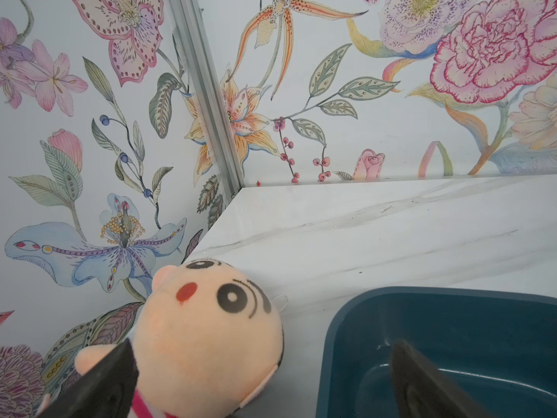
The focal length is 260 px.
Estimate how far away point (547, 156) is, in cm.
38.7
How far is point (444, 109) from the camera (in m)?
0.404
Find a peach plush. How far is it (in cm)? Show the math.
Position in the image: (209, 341)
Edge pixels: (151, 294), (244, 404)
Size in the image = sqrt((244 - 151)**2 + (404 - 294)**2) = 144 px
Real size ~ 9.4 cm
Distance from the camera = focal length * real size / size in the image = 260 * 9.4 / 144 = 17.0 cm
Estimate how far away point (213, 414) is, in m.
0.161
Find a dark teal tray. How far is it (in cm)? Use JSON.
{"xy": [540, 356], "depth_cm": 16.0}
